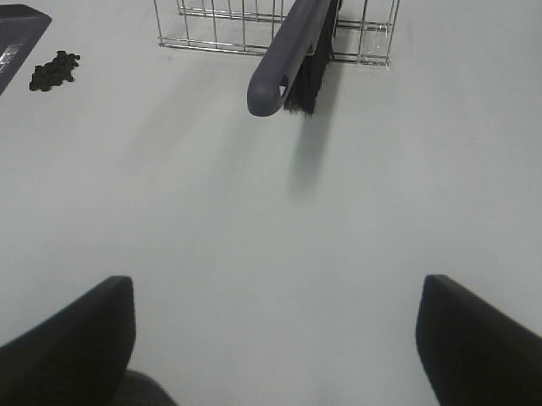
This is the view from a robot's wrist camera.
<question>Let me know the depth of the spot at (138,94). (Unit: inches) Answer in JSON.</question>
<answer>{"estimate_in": 20.4}</answer>
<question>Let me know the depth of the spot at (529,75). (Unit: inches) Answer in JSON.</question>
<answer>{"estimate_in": 21.3}</answer>
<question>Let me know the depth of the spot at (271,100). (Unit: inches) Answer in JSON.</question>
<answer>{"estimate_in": 13.0}</answer>
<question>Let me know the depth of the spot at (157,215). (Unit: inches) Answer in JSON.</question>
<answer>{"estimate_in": 16.3}</answer>
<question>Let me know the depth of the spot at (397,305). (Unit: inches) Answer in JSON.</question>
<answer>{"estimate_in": 14.2}</answer>
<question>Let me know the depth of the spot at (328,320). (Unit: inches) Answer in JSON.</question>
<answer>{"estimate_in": 13.9}</answer>
